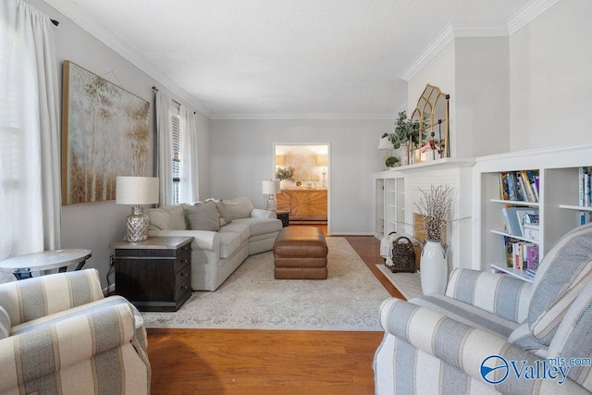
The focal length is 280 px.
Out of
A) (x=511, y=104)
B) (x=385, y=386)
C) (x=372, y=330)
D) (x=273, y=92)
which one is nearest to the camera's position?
(x=385, y=386)

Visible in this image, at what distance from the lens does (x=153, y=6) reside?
8.29ft

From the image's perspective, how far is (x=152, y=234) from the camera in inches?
122

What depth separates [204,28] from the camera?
2.86 metres

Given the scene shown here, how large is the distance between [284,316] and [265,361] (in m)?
0.63

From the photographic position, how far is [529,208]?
8.35 feet

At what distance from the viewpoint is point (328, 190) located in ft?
21.7

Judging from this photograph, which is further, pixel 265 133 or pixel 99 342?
pixel 265 133

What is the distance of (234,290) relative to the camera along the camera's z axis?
10.4 feet

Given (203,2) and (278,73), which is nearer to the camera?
(203,2)

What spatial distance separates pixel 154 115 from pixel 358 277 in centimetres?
360

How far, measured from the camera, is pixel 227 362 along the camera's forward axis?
1.92 metres

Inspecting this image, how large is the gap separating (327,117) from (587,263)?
5.90m

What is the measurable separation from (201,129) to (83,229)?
369cm

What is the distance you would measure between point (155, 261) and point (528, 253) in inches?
130

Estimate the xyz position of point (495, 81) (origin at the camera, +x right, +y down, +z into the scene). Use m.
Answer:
(2.04, -1.18, 2.88)

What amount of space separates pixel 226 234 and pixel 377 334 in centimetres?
220

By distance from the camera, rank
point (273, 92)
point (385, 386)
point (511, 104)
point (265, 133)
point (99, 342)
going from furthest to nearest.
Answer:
1. point (265, 133)
2. point (273, 92)
3. point (511, 104)
4. point (385, 386)
5. point (99, 342)

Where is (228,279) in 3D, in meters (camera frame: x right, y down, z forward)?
(-0.84, 1.03, 3.53)

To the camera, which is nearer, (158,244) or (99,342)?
(99,342)

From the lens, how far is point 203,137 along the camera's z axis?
6.18 meters

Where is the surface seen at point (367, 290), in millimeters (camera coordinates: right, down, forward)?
(804, 1047, 3158)

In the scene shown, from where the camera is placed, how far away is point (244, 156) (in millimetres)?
6645
